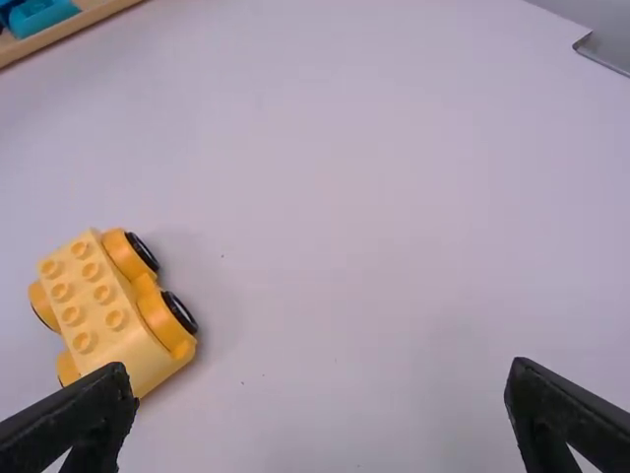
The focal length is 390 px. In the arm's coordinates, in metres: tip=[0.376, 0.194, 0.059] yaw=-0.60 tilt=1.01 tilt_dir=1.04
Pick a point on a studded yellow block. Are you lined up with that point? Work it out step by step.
Studded yellow block: at (96, 295)
Spot straight below the gripper: (341, 427)
Error right in the picture ≈ -0.110 m
Error up in the picture ≈ 0.053 m
Picture right, in the arm's axes = (cos(yaw), sin(yaw)) = (cos(-0.60), sin(-0.60)) = (0.825, -0.565)
Picture up, in the arm's axes = (-sin(yaw), cos(yaw)) = (0.565, 0.825)
Move = error right · picture right + error up · picture up = -0.110 · (0.825, -0.565) + 0.053 · (0.565, 0.825) = (-0.061, 0.106) m
Goal = tip + move = (0.376, 0.194) + (-0.061, 0.106) = (0.315, 0.300) m
Distance to move = √((-0.061)² + 0.106²) = 0.122 m
Lined up (within 0.02 m)? 0.122 ≥ 0.02, so no
